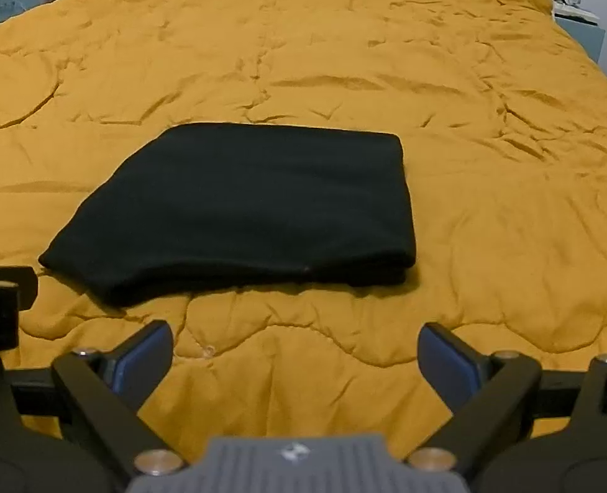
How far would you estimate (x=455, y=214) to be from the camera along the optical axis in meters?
0.347

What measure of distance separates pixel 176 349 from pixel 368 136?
269 millimetres

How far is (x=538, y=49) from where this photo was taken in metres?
0.842

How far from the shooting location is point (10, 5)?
1.744 m

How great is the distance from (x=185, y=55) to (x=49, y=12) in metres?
0.569

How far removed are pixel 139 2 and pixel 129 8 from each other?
0.215 feet

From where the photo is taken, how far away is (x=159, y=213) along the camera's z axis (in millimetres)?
317

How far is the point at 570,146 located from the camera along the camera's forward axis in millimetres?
476

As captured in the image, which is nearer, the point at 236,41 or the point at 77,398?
the point at 77,398

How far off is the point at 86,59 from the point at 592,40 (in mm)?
1807

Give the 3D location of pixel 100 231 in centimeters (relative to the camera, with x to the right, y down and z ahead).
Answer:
(-14.1, -0.9, 30.2)

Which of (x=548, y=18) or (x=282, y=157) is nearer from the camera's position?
(x=282, y=157)

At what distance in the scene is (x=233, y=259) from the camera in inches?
10.84

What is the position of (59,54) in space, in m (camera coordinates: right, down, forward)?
(-0.473, -0.365, 0.757)

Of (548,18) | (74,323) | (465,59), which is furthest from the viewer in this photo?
(548,18)

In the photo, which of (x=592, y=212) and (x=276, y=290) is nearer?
(x=276, y=290)

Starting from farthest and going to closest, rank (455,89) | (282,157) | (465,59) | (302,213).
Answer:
(465,59)
(455,89)
(282,157)
(302,213)

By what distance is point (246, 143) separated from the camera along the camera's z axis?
408 millimetres

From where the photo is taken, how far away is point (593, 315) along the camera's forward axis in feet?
0.819

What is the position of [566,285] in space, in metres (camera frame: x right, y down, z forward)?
(0.172, 0.028, 0.271)

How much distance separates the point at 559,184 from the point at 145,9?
1.106 metres

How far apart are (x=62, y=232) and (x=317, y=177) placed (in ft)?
0.649

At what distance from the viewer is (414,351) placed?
24.9 cm
